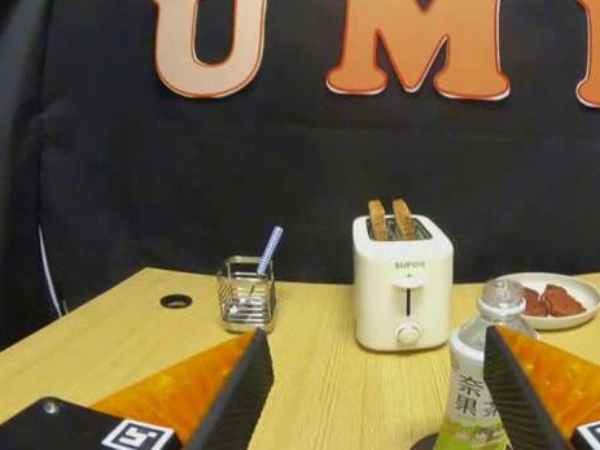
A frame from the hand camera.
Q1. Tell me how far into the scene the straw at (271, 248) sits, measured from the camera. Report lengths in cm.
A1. 63.7 cm

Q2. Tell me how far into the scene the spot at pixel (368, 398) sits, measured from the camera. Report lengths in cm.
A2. 37.4 cm

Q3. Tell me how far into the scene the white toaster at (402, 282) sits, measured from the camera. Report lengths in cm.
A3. 46.6 cm

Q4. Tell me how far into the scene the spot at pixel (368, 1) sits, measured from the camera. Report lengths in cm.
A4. 65.5 cm

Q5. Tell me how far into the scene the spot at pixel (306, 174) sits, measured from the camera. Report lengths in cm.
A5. 75.5 cm

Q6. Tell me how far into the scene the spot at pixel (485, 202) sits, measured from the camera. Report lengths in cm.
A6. 70.9 cm

